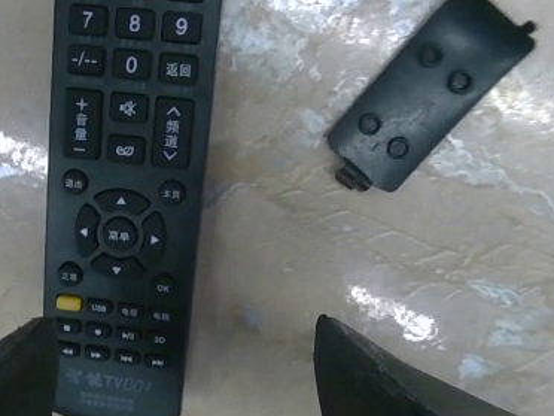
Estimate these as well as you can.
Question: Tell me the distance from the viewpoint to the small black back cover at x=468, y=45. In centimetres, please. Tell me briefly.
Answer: The small black back cover at x=468, y=45 appears at a camera distance of 16.4 centimetres.

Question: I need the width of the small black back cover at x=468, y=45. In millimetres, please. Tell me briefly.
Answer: The small black back cover at x=468, y=45 measures 26 millimetres across.

